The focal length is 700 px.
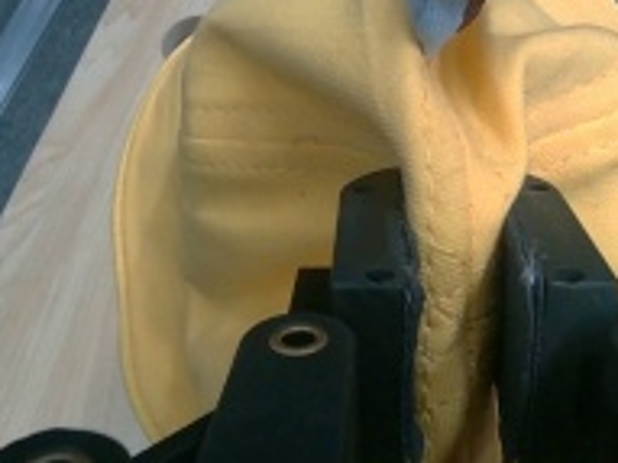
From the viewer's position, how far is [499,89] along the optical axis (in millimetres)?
102

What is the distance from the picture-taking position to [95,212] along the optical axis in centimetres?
51.7

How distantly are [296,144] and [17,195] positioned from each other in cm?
45.4

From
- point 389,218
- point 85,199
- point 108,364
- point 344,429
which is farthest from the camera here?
point 85,199

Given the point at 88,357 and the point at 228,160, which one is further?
the point at 88,357

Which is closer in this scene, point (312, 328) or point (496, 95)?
point (312, 328)

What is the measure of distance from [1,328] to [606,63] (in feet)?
1.527

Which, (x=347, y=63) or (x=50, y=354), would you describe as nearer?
(x=347, y=63)

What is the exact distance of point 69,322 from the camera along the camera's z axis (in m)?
0.489

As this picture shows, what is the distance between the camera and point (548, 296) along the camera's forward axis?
77 mm

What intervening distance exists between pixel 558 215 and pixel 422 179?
0.020m

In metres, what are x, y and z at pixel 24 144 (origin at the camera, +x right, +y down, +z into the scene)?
(-0.511, -0.160, 1.321)

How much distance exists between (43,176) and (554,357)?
20.16 inches

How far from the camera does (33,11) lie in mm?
1434

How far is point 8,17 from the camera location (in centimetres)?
143.9

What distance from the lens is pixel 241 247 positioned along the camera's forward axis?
0.151m

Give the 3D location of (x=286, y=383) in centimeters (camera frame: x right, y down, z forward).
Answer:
(-0.2, 1.4, 6.8)

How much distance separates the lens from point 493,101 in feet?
0.333

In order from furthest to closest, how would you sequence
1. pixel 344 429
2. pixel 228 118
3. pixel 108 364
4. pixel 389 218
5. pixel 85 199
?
pixel 85 199 > pixel 108 364 > pixel 228 118 > pixel 389 218 > pixel 344 429

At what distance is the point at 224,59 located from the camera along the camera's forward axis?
13.4 centimetres

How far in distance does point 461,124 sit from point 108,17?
544mm

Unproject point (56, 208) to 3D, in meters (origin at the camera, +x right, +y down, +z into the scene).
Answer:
(-0.180, -0.017, 0.525)

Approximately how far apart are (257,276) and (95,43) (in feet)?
1.562
